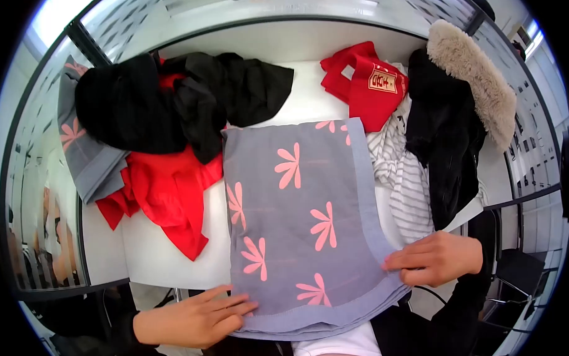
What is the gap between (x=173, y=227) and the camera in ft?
1.033

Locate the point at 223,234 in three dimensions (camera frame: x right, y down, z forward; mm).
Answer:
(-112, 104, 327)

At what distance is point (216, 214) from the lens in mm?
333

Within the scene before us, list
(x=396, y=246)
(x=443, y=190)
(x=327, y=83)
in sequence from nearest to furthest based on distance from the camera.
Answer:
(x=443, y=190)
(x=396, y=246)
(x=327, y=83)

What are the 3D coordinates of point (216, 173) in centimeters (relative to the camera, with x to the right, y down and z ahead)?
(-12.7, -0.8, 34.1)

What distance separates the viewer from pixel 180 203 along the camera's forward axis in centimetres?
31.9

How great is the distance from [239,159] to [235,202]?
7.4 cm

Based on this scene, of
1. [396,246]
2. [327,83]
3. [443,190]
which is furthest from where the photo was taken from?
[327,83]

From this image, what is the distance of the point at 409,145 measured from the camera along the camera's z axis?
0.335 m

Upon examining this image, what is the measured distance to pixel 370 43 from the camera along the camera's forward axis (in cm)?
35.5

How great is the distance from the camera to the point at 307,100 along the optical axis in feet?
1.298

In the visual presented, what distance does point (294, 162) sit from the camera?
1.127 feet

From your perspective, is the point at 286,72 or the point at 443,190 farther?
the point at 286,72

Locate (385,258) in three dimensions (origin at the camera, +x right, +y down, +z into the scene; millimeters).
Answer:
(145, 116, 229)

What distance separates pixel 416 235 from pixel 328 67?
0.424 meters

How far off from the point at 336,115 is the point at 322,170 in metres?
0.130

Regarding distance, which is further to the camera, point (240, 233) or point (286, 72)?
point (286, 72)

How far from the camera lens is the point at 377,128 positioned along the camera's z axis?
1.147 ft

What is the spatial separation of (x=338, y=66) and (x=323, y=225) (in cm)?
34.9

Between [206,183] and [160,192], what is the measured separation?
0.094 meters

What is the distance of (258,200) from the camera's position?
1.067 feet

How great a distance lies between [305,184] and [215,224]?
0.179m
